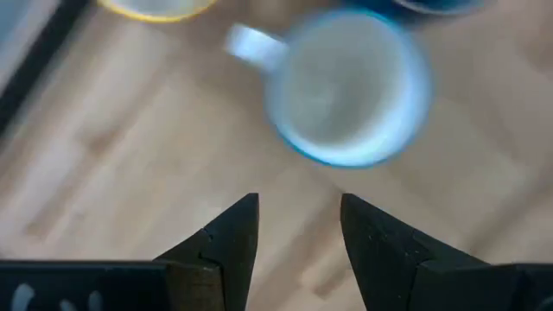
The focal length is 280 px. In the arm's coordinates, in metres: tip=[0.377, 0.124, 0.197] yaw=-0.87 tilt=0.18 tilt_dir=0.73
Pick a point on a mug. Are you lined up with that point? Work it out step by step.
Mug: pixel (347, 88)
Where the gripper would land: (289, 145)
Gap right in the image ≈ 0.027 m
Gap up in the image ≈ 0.049 m
Image right, in the arm's axes = (cos(yaw), sin(yaw)) = (cos(-0.87), sin(-0.87)) = (0.645, -0.764)
Image up, in the arm's axes = (-sin(yaw), cos(yaw)) = (0.764, 0.645)
Move = gap right × image right + gap up × image up = 0.027 × (0.645, -0.764) + 0.049 × (0.764, 0.645) = (0.055, 0.011) m
Target = tip + move = (0.377, 0.124) + (0.055, 0.011) = (0.432, 0.135) m
Length of the move = √(0.055² + 0.011²) = 0.056 m
Lined up (within 0.02 m)? 0.056 ≥ 0.02, so no
